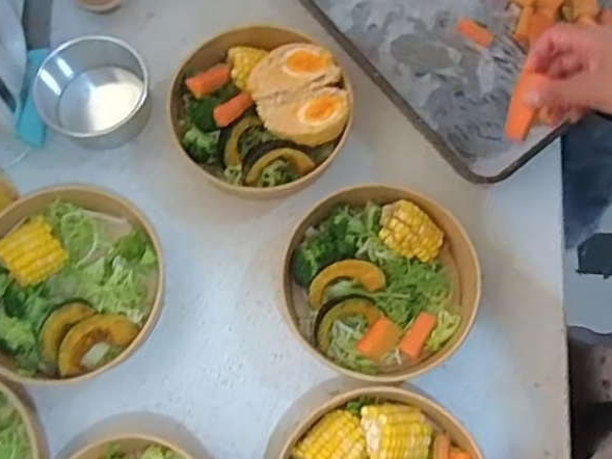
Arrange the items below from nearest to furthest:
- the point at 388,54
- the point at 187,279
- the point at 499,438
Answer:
the point at 499,438
the point at 187,279
the point at 388,54

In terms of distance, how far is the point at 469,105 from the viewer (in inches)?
25.73

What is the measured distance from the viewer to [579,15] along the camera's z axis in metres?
0.68

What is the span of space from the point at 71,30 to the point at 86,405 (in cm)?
39.0

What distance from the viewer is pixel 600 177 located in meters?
1.21

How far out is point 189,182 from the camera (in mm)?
653

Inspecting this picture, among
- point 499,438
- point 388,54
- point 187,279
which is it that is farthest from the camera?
point 388,54

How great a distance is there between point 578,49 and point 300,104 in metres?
0.24

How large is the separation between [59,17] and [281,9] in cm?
23.7

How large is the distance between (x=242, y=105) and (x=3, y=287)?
0.27 metres

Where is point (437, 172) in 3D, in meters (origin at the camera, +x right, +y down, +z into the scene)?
(0.134, -0.057, 0.646)

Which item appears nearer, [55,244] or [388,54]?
[55,244]

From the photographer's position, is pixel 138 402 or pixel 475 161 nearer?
pixel 138 402

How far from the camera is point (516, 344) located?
59.1 centimetres

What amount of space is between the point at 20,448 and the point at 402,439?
1.059 feet

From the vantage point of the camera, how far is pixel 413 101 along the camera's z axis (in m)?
0.66

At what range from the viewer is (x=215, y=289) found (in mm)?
609

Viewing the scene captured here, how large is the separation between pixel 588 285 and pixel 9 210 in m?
1.35

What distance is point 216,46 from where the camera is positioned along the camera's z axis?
625 mm

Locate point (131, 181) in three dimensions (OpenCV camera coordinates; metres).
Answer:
(-0.175, -0.048, 0.641)

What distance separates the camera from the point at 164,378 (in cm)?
57.8

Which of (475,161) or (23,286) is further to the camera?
(475,161)

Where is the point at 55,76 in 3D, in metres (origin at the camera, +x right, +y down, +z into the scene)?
(-0.242, -0.148, 0.620)
